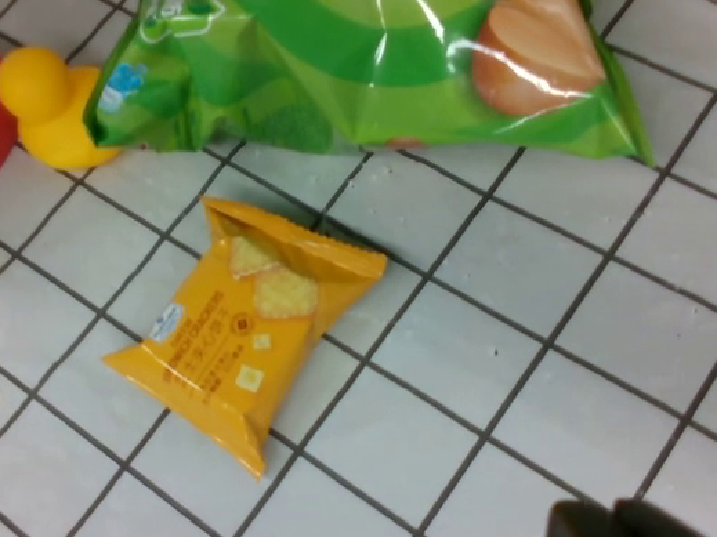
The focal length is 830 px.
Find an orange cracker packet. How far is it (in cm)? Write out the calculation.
Pixel: (221, 358)
Edges: (183, 416), (297, 225)
Apparent span = sqrt((297 - 183)**2 + (416 - 225)**2) = 222 px
True span ~ 7.7 cm
Depth = focal length * true span / apparent span = 830 * 7.7 / 222 = 28.8 cm
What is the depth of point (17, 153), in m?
0.352
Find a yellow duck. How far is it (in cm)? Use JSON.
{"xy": [46, 93], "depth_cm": 32.3}
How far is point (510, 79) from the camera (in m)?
0.249
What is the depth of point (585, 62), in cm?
24.4
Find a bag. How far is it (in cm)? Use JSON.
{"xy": [312, 71], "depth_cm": 27.0}
